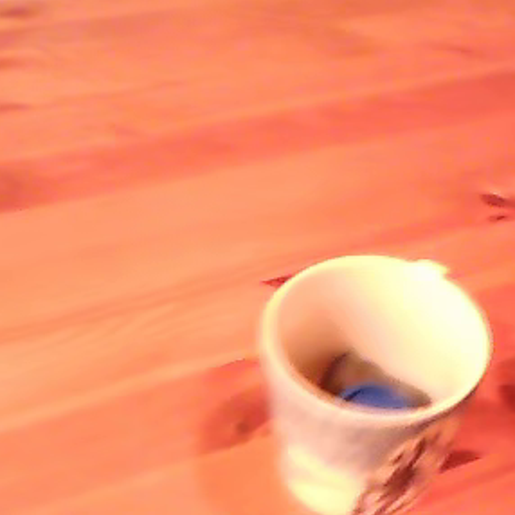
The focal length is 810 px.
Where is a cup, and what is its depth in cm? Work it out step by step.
Position in the image: (355, 461)
Edges: (267, 388), (474, 388)
Span in the image = 474 − 267 = 207 px
True span ≈ 7.4 cm
Depth = focal length × true span / span in the image = 810 × 7.4 / 207 = 29.0 cm
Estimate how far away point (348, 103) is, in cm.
53.6
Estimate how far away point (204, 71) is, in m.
0.544
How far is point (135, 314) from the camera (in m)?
0.399
